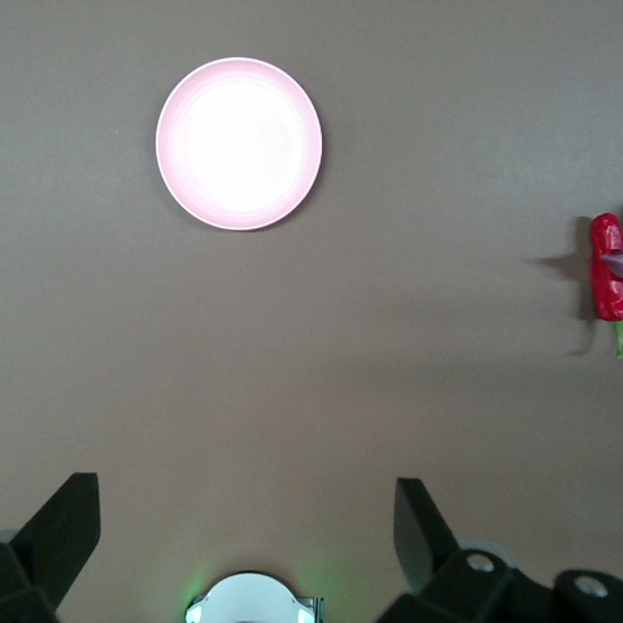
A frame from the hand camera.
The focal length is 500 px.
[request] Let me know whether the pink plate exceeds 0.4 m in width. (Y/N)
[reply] N
